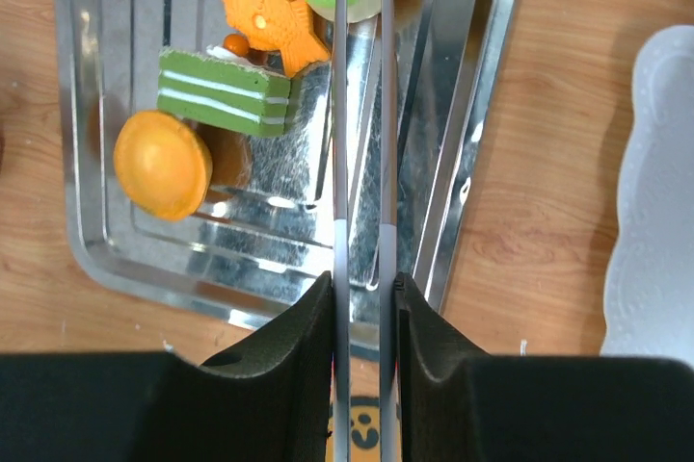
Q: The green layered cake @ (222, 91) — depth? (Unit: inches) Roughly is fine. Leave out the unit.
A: 9
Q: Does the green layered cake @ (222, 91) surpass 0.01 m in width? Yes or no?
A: Yes
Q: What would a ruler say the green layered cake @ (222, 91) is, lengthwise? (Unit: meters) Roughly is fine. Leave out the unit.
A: 0.07
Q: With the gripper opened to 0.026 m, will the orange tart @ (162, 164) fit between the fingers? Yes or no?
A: No
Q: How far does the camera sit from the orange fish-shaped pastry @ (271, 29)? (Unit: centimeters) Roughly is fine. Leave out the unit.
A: 22
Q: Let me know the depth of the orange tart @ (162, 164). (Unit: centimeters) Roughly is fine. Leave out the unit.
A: 23
